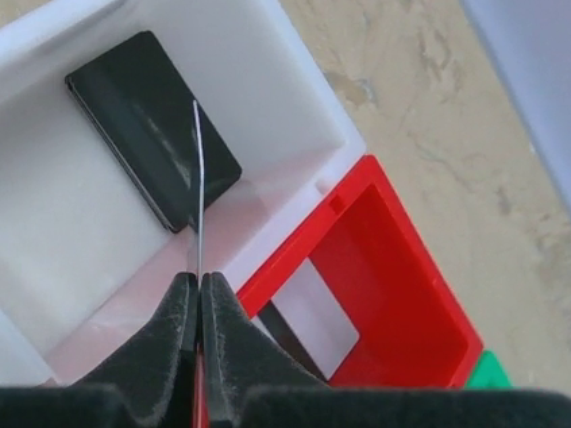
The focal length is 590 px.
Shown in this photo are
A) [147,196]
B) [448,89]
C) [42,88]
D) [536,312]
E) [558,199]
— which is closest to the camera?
[42,88]

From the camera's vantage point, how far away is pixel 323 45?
372mm

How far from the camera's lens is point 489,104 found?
1.579 feet

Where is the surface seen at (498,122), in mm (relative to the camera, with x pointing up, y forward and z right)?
(72, 486, 164)

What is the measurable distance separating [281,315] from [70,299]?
115mm

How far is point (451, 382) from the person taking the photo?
0.979 ft

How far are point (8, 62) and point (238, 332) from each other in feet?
0.425

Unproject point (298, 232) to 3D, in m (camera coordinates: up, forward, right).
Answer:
(-0.008, 0.238, 0.004)

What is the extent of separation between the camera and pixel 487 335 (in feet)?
1.457

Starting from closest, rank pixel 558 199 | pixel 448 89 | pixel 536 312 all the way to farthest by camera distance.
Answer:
pixel 448 89 < pixel 536 312 < pixel 558 199

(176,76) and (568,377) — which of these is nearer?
(176,76)

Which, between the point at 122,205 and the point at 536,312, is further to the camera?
the point at 536,312

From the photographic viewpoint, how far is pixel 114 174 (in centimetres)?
27.2

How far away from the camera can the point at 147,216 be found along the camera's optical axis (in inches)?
11.04

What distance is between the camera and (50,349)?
24.2 centimetres

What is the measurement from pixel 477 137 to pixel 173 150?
273 millimetres

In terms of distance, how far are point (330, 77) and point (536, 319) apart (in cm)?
26.3

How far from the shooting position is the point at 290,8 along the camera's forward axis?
35.9 cm

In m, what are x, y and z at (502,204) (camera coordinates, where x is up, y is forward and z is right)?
(0.007, 0.476, 0.164)

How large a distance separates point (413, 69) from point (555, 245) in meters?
0.205

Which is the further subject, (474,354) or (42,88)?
(474,354)

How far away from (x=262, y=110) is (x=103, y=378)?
0.214m

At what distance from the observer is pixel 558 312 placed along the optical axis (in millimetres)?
508
